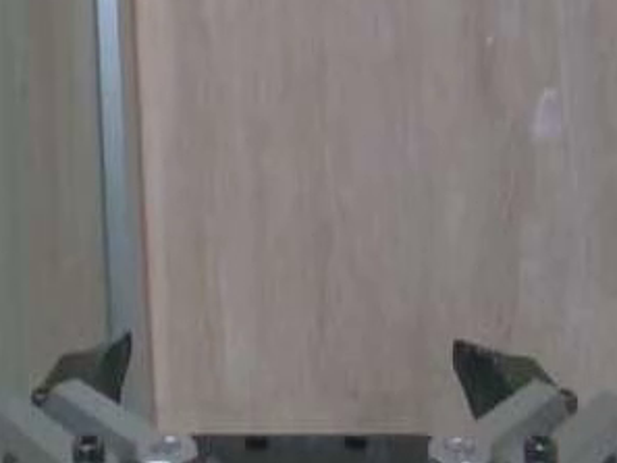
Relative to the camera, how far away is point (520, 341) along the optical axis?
25.32 inches

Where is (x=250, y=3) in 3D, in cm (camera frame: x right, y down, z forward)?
(-6.3, -18.3, 70.6)

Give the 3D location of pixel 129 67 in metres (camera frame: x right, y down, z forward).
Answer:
(-0.184, -0.126, 0.672)

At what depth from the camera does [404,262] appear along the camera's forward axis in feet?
2.183

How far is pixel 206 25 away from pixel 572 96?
1.210 ft

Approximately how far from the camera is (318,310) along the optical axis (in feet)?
2.228

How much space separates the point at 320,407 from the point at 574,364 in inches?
9.33

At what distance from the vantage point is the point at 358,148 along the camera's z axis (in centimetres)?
67.8

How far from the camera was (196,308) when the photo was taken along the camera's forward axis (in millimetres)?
686

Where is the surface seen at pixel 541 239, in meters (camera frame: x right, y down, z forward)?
(0.216, 0.005, 0.643)

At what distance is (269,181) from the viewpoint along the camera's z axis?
0.694m

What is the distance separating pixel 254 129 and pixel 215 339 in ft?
0.548

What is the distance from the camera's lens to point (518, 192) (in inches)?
25.52

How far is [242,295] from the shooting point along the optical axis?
0.694m

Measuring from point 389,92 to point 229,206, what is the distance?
0.187m

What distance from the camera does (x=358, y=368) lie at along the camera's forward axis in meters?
0.670

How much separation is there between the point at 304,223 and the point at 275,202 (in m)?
0.034

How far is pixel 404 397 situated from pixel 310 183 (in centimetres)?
18.0
